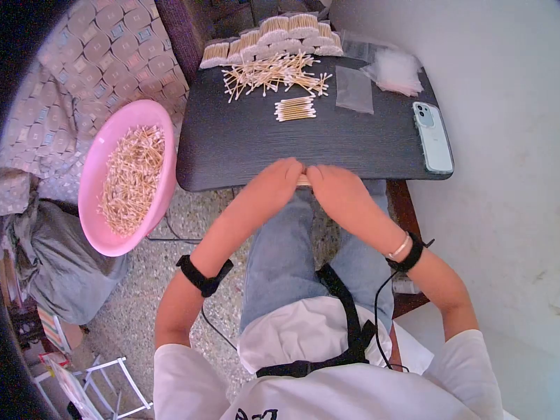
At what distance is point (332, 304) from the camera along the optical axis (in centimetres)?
38.6

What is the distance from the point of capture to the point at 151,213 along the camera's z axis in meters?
0.34

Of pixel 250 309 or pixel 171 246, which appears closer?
pixel 250 309

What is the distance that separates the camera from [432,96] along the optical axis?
1.207 ft

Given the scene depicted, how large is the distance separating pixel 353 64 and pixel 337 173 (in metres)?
0.30

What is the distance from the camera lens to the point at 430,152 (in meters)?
0.34

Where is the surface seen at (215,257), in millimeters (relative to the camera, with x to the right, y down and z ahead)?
(-89, 63, 279)

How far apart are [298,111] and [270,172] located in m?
0.17

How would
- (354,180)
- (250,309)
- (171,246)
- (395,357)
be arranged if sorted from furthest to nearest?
(171,246)
(395,357)
(250,309)
(354,180)

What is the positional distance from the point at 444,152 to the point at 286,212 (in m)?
0.41

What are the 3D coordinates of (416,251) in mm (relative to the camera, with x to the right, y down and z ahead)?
(189, 58, 251)

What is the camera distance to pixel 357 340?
32.0 centimetres

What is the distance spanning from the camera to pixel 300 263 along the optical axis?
18.86 inches

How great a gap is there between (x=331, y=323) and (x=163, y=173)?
16.26 inches

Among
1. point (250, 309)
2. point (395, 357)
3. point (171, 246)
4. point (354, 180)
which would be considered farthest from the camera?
point (171, 246)

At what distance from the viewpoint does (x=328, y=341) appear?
0.33 meters

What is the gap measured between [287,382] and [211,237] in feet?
0.73

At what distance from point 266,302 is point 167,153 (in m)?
0.36

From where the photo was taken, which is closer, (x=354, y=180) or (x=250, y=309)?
(x=354, y=180)

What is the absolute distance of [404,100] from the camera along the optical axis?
0.36 meters

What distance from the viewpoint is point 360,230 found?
27.4 centimetres

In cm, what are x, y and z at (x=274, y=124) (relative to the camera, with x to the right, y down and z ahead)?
(-1.5, -16.1, 38.6)
